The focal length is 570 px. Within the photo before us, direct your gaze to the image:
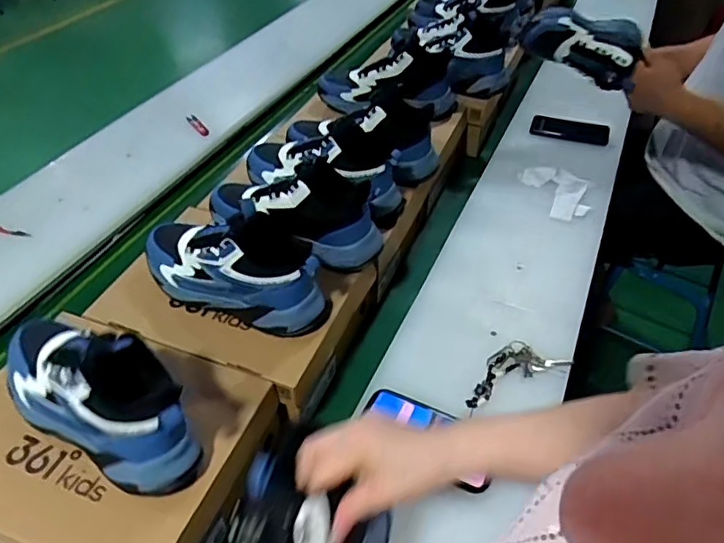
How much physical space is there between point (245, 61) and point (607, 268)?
1.15 metres

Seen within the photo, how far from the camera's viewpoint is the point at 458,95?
3.895 ft

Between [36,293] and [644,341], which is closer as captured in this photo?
[36,293]

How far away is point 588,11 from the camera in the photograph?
95.06 inches

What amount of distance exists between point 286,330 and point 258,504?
1.040ft

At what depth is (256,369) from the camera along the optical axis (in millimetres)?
701

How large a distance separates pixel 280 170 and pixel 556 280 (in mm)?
480

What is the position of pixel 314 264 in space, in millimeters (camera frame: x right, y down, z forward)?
(-55, -8, 661)

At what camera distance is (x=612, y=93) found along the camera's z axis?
117.5 centimetres

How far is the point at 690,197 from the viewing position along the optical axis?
1315 mm

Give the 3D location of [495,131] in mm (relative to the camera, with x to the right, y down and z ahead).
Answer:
(313, -329, 1338)

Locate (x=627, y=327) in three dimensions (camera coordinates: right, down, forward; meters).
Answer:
(0.821, 0.174, 1.767)

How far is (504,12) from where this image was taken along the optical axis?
1345 millimetres

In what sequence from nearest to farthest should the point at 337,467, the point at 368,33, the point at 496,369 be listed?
the point at 337,467
the point at 496,369
the point at 368,33

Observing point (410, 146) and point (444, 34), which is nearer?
point (410, 146)

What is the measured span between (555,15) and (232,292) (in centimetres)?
85.5

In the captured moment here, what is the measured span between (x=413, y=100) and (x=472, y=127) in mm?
154

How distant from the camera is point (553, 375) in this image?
2.521 ft

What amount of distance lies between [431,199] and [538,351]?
427 millimetres

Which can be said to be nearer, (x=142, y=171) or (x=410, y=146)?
(x=410, y=146)

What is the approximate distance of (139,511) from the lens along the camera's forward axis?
0.55 meters

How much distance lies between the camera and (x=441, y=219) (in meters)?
1.14

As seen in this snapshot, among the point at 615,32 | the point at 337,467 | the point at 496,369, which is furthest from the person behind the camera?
the point at 615,32
